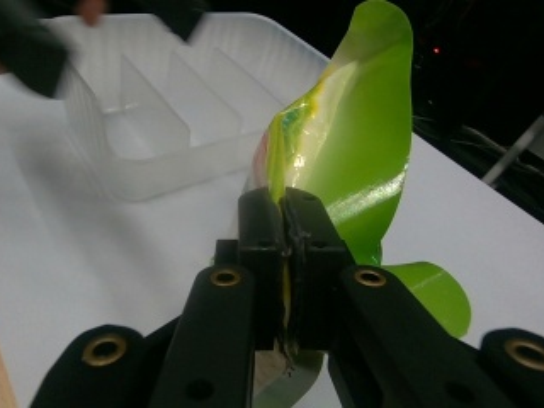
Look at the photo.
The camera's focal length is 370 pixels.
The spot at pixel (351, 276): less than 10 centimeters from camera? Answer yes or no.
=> Yes.
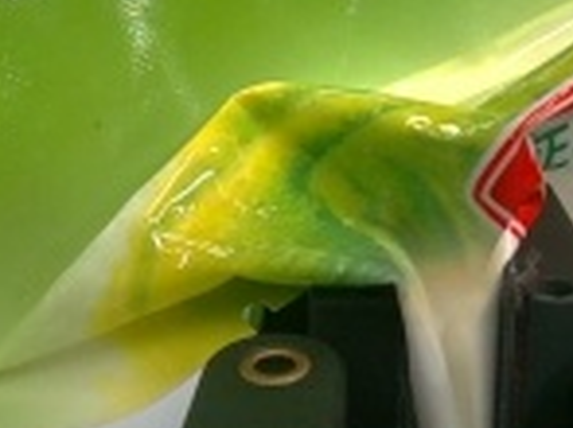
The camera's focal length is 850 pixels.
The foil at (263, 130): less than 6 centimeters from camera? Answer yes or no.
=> No.
